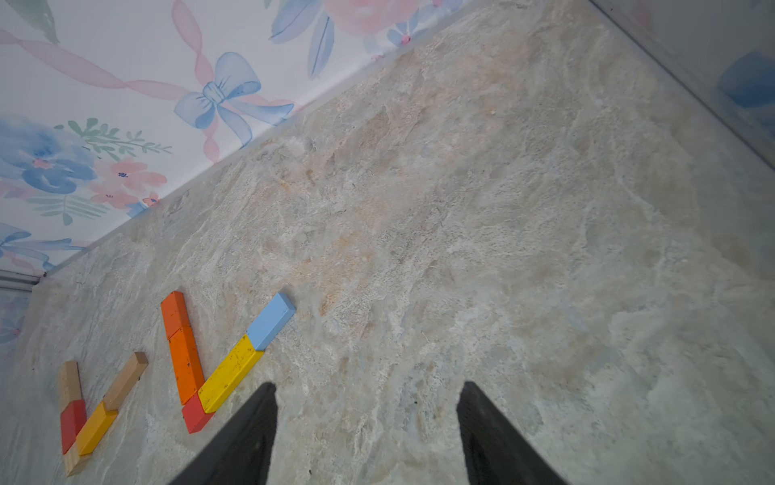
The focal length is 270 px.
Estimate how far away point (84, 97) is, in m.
0.374
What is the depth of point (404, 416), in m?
0.249
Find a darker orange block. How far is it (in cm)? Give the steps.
Pixel: (189, 376)
Edges: (179, 330), (193, 394)
Size in the image = sqrt((193 - 179)^2 + (394 - 330)^2) = 66 px
True size: about 8.5 cm
Distance from the camera = focal length * true size / size in the image = 270 * 8.5 / 66 = 34.8 cm
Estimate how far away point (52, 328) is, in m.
0.533
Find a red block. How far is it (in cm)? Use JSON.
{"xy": [74, 415], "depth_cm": 40.3}
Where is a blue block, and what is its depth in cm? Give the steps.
Pixel: (278, 312)
Edges: (252, 343), (288, 299)
Size in the image = sqrt((288 - 252)^2 + (343 - 299)^2) = 57 px
True size: about 6.4 cm
Distance from the camera = focal length * true size / size in the image = 270 * 6.4 / 57 = 30.3 cm
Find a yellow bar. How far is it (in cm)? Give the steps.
Pixel: (243, 356)
Edges: (202, 406), (252, 345)
Size in the image = sqrt((252 - 202)^2 + (406 - 345)^2) = 79 px
True size: about 9.0 cm
Distance from the camera = focal length * true size / size in the image = 270 * 9.0 / 79 = 30.8 cm
